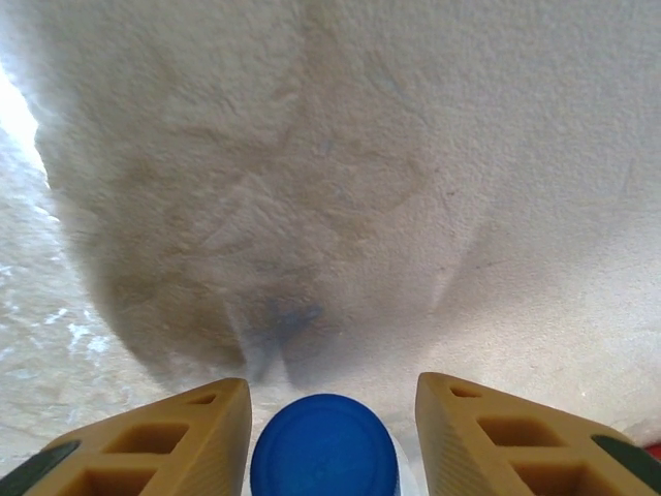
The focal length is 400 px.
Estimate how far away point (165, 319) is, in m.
0.074
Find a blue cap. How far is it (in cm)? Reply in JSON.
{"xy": [324, 446], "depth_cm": 7.9}
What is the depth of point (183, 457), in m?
0.060
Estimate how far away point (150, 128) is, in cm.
5.0
